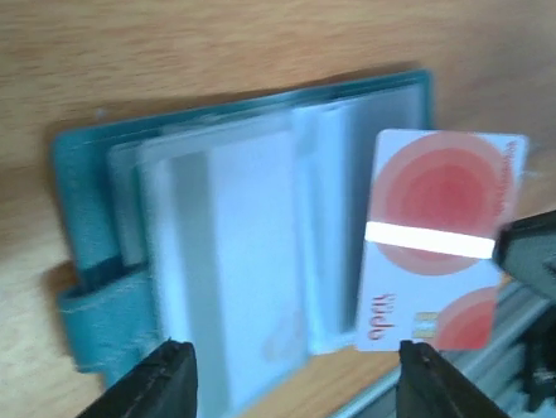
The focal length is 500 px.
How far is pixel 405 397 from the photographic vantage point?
0.094 metres

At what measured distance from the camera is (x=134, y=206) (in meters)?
0.129

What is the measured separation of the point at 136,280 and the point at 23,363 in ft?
0.115

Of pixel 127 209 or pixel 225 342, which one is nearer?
pixel 127 209

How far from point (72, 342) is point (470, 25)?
21.9 centimetres

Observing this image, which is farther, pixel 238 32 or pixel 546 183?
pixel 546 183

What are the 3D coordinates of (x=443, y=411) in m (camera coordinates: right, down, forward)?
(0.024, 0.029, 0.071)

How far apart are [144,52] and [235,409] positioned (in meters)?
0.112

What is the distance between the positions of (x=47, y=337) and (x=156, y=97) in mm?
70

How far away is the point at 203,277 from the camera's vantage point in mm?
140

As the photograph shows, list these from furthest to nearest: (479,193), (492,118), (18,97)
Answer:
(492,118) > (479,193) > (18,97)

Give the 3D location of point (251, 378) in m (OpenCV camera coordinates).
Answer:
(-0.008, 0.055, 0.162)

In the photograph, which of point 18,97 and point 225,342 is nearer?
point 18,97

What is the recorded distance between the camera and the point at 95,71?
4.96 inches

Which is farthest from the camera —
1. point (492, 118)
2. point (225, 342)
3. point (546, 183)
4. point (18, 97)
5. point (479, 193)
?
point (546, 183)

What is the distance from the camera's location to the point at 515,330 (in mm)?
332

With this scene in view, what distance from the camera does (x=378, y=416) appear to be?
0.264 metres

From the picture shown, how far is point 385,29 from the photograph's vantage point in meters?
0.194

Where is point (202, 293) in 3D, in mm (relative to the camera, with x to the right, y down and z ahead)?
(-21, 24, 141)

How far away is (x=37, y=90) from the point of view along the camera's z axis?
0.118 m

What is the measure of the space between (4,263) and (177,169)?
0.154 ft

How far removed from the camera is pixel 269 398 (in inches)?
7.52

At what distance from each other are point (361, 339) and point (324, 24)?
11.8 centimetres
